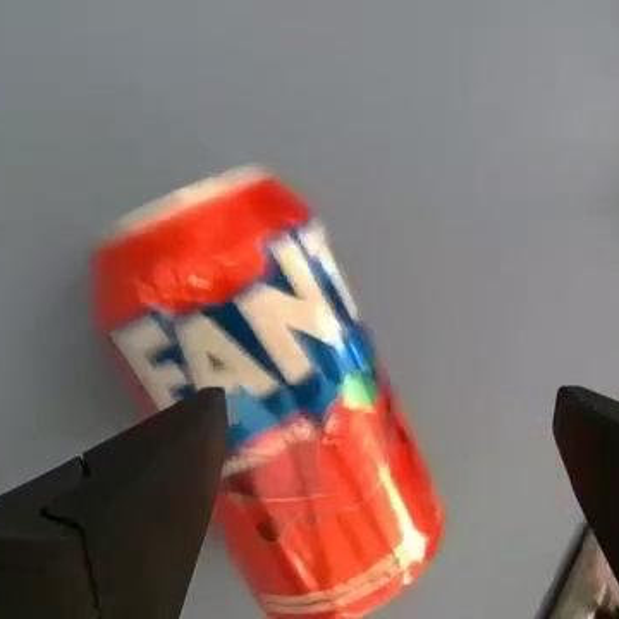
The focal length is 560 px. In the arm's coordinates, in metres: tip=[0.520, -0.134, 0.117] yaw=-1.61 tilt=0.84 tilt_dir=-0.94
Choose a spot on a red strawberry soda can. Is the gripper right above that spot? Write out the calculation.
Red strawberry soda can: pixel (226, 310)
Where the gripper would land: (269, 409)
Offset right in the image: about -0.011 m
Offset up in the image: about 0.025 m
Image right, in the arm's axes = (cos(yaw), sin(yaw)) = (cos(-1.61), sin(-1.61)) = (-0.039, -0.999)
Image up, in the arm's axes = (-sin(yaw), cos(yaw)) = (0.999, -0.039)
Move = offset right * image right + offset up * image up = -0.011 * (-0.039, -0.999) + 0.025 * (0.999, -0.039) = (0.025, 0.010) m
New position = tip + move = (0.520, -0.134) + (0.025, 0.010) = (0.545, -0.124) m
Distance to move = sqrt(0.025^2 + 0.010^2) = 0.027 m
Lined up (within 0.02 m)? 0.027 >= 0.02, so no
